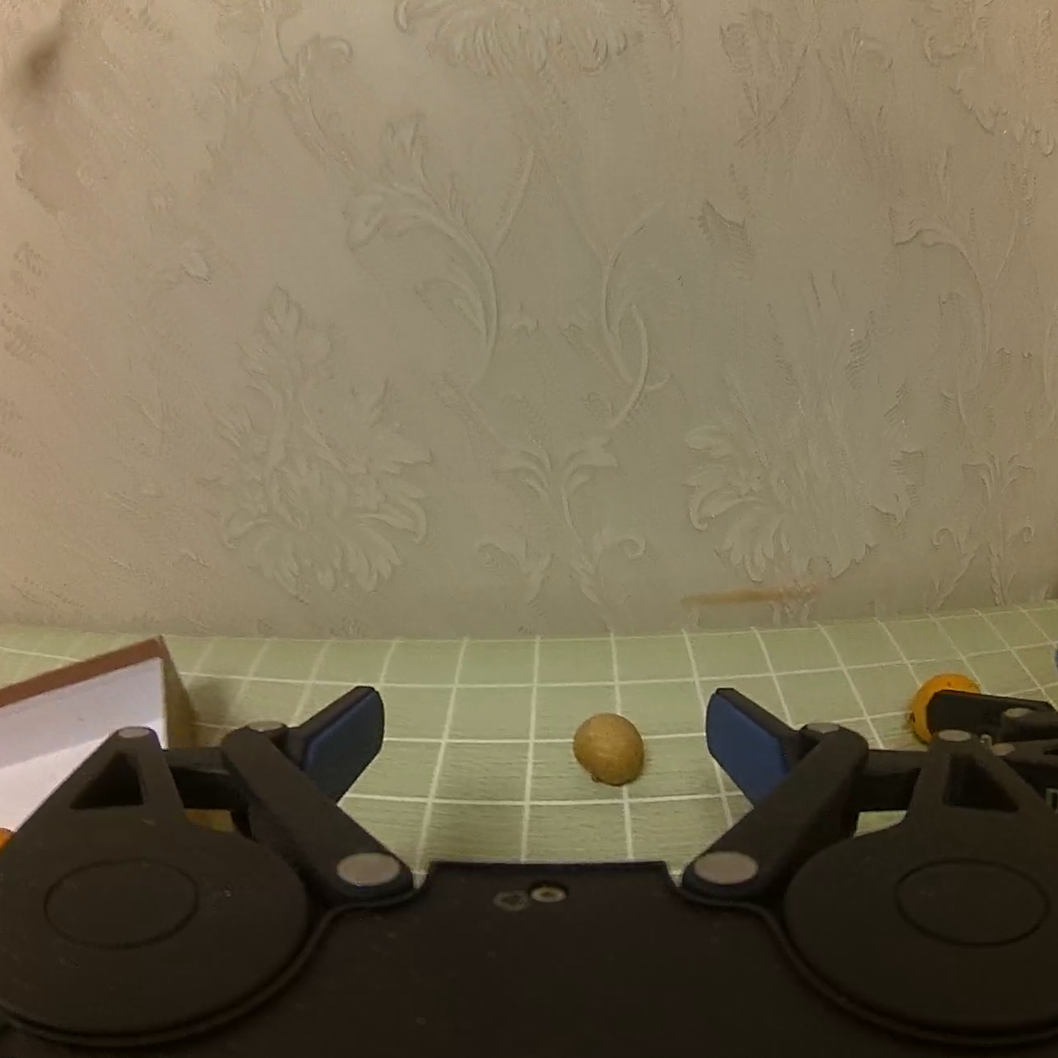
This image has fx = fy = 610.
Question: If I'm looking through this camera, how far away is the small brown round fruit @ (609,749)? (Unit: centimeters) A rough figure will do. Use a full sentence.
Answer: In camera coordinates, the small brown round fruit @ (609,749) has a depth of 22 cm.

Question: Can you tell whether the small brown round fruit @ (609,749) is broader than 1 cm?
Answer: yes

